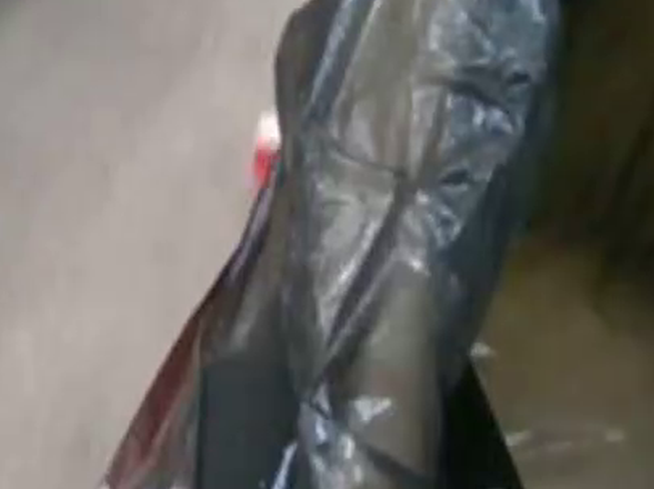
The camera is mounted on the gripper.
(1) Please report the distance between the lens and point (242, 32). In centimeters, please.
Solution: 82.8 centimeters or so.
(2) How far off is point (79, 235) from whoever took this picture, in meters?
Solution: Estimated at 0.592 meters.
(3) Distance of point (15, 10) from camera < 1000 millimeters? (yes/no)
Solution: Yes
